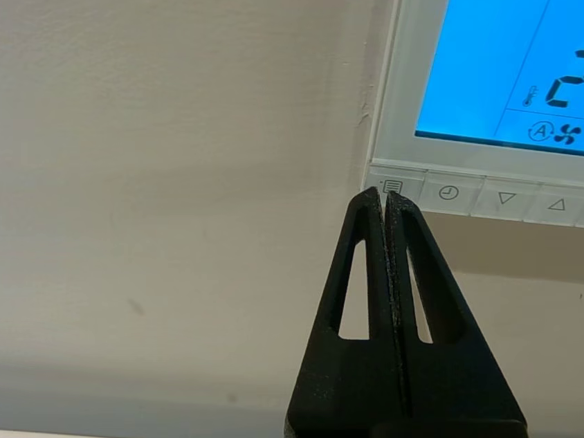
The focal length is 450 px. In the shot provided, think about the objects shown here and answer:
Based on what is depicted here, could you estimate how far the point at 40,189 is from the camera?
0.16 m

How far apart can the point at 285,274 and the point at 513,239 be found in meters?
0.09

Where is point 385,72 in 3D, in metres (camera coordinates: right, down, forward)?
(0.021, -0.033, 0.101)

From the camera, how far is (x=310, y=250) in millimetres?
167

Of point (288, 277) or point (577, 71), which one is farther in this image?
point (288, 277)

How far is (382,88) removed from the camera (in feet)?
0.34

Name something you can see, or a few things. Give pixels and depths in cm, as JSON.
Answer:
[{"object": "buttons", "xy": [505, 199], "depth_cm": 11.9}]

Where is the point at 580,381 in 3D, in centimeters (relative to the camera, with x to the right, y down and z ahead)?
(14.6, 8.3, 21.0)

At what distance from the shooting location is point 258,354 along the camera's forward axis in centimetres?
22.3

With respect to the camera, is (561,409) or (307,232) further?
(561,409)

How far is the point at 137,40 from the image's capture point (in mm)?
121

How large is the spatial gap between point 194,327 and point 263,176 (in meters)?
0.10

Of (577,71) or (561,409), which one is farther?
(561,409)

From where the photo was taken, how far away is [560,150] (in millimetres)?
107

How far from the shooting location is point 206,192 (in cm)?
15.4

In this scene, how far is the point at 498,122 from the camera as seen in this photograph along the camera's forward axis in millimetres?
104

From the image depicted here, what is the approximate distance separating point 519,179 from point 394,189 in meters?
0.03
